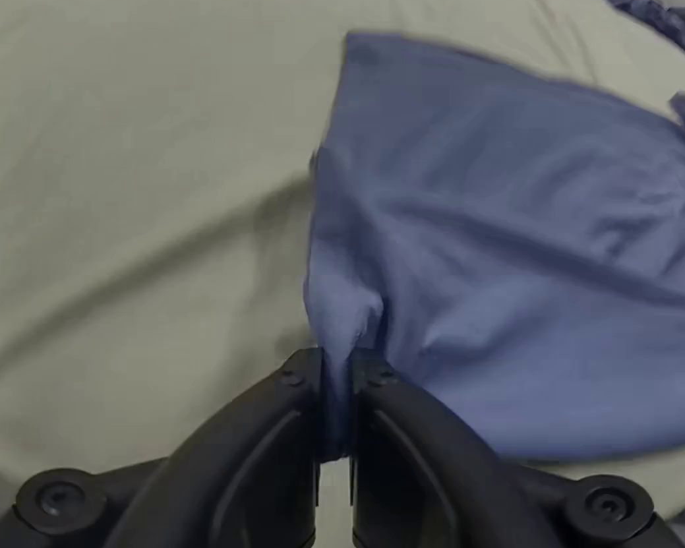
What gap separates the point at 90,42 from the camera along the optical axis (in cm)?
25.9

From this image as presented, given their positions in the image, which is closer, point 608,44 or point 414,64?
point 414,64

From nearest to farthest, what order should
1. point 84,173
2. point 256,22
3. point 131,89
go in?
1. point 84,173
2. point 131,89
3. point 256,22

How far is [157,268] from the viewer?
0.594ft

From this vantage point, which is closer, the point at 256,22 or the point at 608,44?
the point at 256,22

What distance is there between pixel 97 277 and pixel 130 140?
3.98 inches

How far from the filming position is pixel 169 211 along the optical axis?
196mm

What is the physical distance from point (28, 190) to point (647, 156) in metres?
0.491

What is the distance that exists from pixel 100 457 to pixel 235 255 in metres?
0.124

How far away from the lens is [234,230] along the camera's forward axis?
0.646ft

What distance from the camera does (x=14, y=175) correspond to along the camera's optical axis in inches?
7.43

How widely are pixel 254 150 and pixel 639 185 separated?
0.294 meters

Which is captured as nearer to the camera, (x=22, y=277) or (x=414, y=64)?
(x=22, y=277)

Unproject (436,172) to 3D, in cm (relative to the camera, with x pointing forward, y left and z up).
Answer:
(21.6, -5.8, 6.0)

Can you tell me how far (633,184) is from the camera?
0.756ft

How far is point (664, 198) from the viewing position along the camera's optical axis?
0.749 ft

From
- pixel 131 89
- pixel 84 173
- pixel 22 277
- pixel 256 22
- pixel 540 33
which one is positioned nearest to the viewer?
pixel 22 277

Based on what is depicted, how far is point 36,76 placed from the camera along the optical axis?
0.759ft

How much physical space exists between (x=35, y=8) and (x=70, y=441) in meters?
0.520

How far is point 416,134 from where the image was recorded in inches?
9.04

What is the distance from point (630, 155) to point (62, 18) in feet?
2.000

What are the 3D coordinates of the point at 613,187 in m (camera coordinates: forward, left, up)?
(0.225, -0.201, 0.053)

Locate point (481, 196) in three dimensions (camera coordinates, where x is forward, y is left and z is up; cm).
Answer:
(20.7, -8.2, 4.3)
